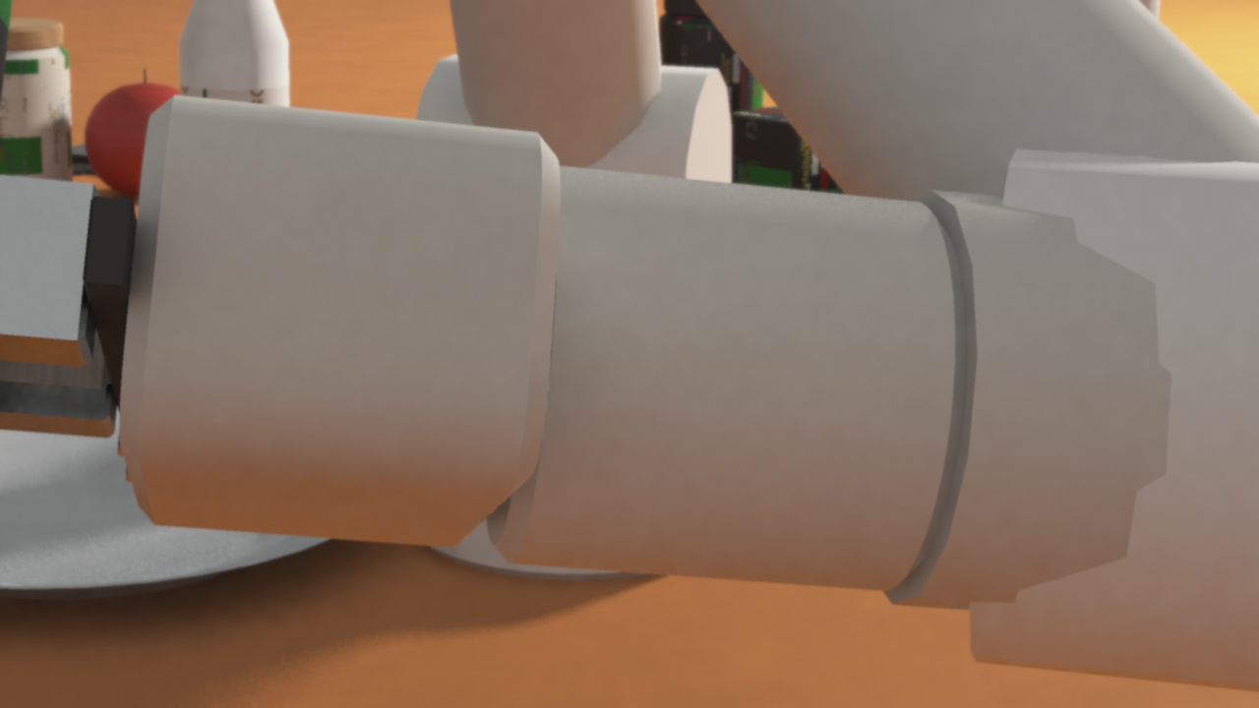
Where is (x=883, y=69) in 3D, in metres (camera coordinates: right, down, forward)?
(0.052, -0.058, 0.477)

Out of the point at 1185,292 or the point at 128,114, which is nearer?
the point at 1185,292

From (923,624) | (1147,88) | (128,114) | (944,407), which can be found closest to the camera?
(944,407)

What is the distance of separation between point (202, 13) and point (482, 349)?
38.46 inches

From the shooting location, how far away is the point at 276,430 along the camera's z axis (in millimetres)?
338

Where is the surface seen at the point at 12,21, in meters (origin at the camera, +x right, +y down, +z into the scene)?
(-0.417, -0.225, 1.575)

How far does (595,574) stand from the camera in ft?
2.829

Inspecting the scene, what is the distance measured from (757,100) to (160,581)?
0.927 m

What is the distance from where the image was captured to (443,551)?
88.0cm

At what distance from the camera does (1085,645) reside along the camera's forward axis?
0.406m

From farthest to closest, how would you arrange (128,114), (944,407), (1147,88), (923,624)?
(128,114) → (923,624) → (1147,88) → (944,407)

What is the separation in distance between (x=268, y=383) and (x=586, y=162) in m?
0.509

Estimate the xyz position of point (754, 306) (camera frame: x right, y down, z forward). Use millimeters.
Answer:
(20, -8, 375)

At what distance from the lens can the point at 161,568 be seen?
0.855 metres

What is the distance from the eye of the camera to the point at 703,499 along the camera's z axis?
1.239 feet

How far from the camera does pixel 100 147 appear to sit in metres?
1.544

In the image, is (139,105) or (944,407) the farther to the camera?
(139,105)

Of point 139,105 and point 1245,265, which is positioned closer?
point 1245,265

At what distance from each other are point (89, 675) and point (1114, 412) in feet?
1.550

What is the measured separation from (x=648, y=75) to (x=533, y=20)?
57mm

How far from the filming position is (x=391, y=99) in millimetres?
2055

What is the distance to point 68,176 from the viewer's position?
1584 mm

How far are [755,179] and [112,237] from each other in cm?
123.5
